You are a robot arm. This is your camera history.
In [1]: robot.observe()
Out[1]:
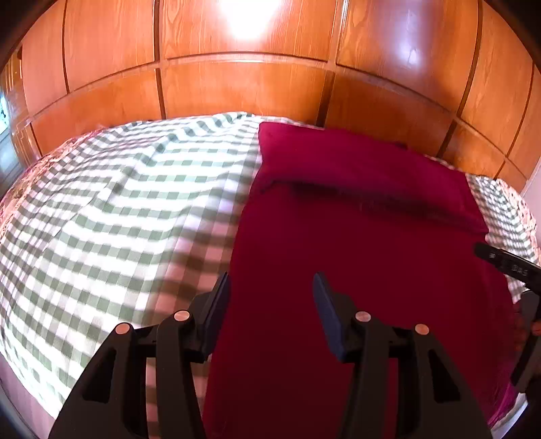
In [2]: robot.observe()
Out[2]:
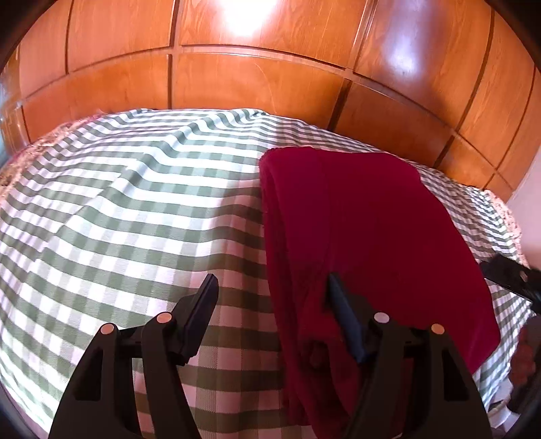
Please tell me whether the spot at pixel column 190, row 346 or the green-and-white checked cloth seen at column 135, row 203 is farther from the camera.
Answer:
the green-and-white checked cloth seen at column 135, row 203
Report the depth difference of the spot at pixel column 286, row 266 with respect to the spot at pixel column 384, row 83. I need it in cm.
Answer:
-21.5 centimeters
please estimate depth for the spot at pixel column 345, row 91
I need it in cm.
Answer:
37.2 centimeters
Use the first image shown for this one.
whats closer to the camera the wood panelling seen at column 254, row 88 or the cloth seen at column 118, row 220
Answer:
the cloth
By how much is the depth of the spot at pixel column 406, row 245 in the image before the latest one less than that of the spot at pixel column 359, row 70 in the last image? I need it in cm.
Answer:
14.0 centimeters
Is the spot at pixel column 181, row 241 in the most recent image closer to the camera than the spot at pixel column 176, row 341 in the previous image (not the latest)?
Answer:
no
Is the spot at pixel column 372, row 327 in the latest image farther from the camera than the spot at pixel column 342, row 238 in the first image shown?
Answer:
no
